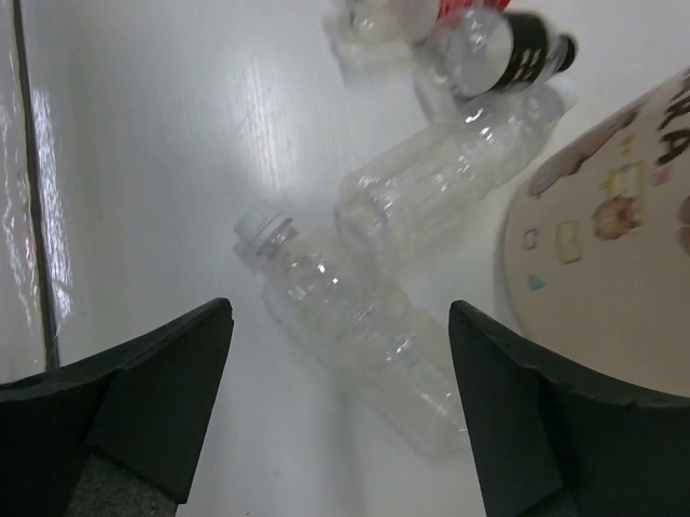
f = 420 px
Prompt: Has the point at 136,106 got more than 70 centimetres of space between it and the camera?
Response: Nope

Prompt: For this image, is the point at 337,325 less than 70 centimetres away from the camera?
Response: Yep

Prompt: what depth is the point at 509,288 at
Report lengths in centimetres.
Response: That's 32.2 centimetres.

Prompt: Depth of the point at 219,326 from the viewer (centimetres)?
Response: Looks like 14.0 centimetres.

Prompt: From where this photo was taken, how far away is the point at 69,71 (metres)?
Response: I'd estimate 0.288 metres.

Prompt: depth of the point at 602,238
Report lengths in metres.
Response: Its depth is about 0.224 metres.

